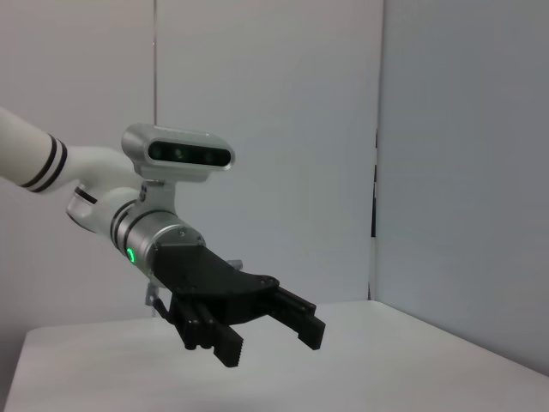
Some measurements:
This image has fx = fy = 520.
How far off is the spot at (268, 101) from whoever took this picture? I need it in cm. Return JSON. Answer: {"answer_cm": 87.8}
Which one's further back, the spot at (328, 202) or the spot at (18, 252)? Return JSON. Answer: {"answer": "spot at (328, 202)"}
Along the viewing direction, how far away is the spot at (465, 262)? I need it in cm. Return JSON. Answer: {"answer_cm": 78.3}
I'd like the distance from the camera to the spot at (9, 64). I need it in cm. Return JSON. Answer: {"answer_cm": 73.3}
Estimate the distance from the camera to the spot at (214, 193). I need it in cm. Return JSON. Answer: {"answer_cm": 85.6}
